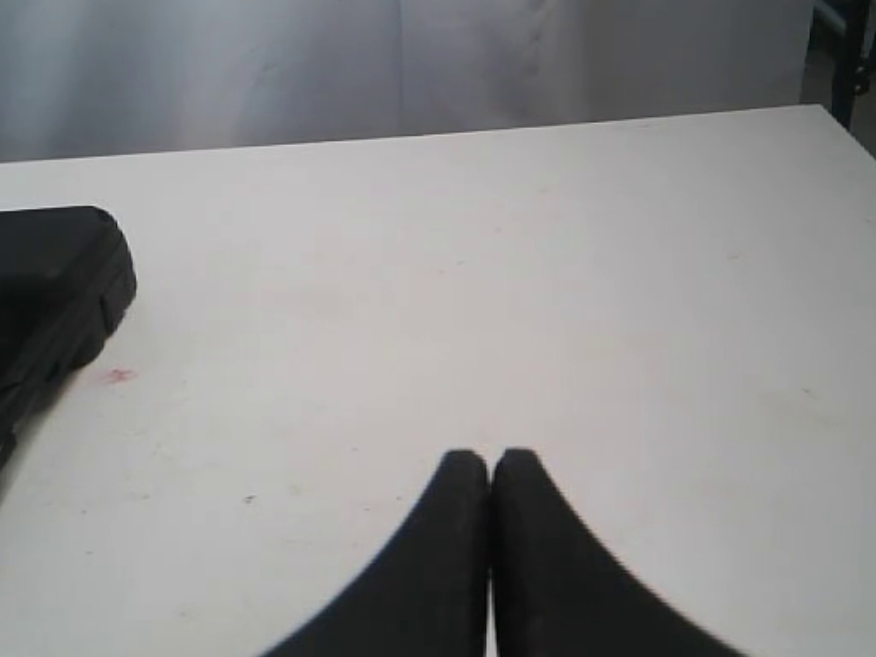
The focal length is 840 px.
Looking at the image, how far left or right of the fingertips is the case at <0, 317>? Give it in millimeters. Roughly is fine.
232 left
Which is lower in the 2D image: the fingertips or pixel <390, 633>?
pixel <390, 633>
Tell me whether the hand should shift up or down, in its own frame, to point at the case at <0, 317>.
down
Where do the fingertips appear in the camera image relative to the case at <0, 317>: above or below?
below
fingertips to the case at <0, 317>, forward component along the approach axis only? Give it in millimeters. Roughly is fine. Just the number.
294
